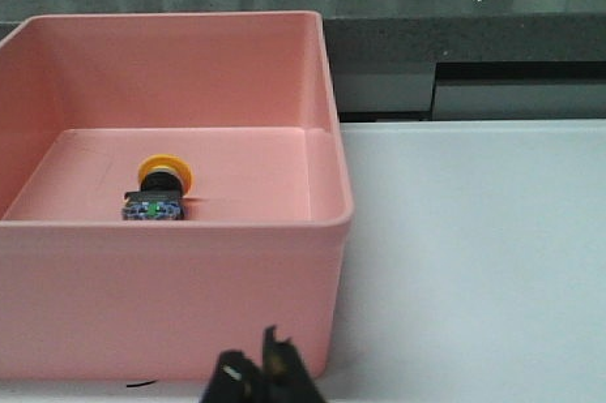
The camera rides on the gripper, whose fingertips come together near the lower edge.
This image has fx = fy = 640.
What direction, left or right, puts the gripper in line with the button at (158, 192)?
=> Left
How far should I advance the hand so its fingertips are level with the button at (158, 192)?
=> Approx. 30.2 centimeters
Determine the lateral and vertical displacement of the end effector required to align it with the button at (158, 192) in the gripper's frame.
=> Left: 6.4 centimeters / down: 5.8 centimeters
